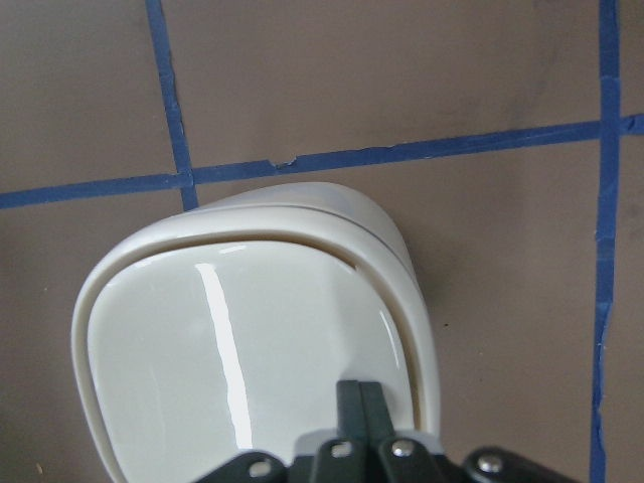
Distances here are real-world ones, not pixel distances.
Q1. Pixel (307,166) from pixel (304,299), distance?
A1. 14cm.

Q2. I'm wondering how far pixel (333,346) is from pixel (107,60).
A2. 22cm.

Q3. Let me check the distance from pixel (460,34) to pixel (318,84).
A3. 8cm.

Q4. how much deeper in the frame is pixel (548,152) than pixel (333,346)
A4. 10cm.

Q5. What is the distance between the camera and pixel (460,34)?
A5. 25cm.

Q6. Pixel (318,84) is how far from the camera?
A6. 26cm.

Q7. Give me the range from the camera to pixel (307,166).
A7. 27cm.

